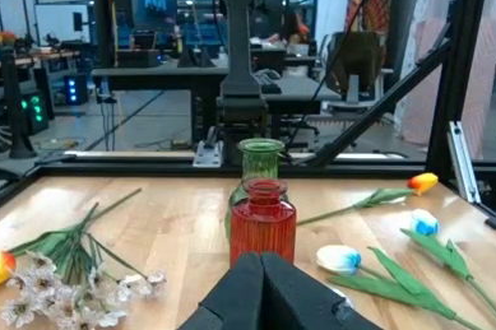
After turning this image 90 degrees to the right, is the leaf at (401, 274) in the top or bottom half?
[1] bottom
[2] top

1

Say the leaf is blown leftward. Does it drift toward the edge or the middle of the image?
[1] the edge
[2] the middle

2

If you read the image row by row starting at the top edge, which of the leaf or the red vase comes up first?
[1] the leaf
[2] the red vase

2

